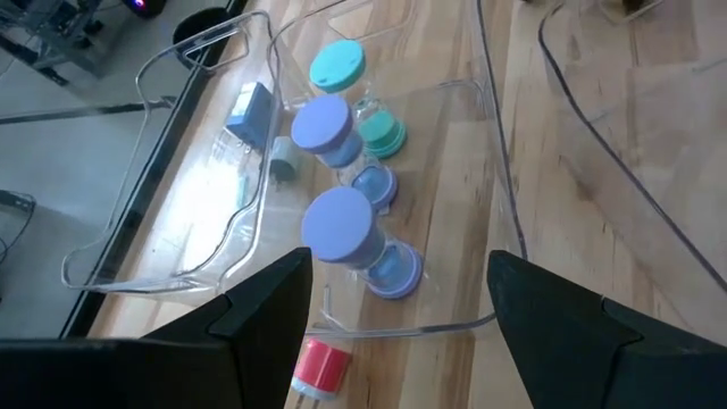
> State the lateral offset of the blue block with respect to the gripper tips.
A. right: 0.132 meters B. left: 0.132 meters
B.
> State the lateral offset of the lilac cylinders with respect to the gripper tips.
A. left: 0.025 meters B. right: 0.025 meters
A.
> State the lateral offset of the teal cylinder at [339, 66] with respect to the gripper tips.
A. right: 0.030 meters B. left: 0.030 meters
B.
> how far do I still have to push forward to be even with the teal cylinder
A. 0.188 meters B. 0.129 meters
A.
> How far forward of the tool tip is the lilac cylinders, along the tool axis?
A. 0.229 meters B. 0.090 meters C. 0.143 meters D. 0.056 meters
B.
> Along the tool's up/down axis, how far is the teal cylinder from the gripper's pointing line?
A. down: 0.060 meters B. up: 0.060 meters
B.
